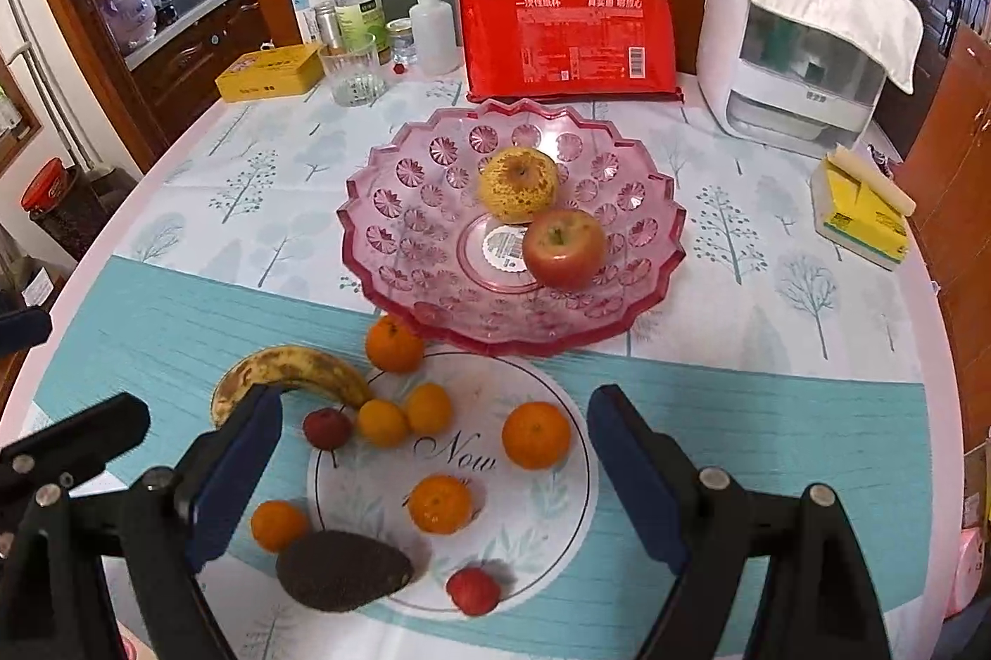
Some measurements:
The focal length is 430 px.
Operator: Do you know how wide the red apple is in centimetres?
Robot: 6.5 centimeters
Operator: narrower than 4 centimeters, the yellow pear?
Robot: No
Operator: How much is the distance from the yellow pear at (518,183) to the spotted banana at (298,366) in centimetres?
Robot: 23.1 centimeters
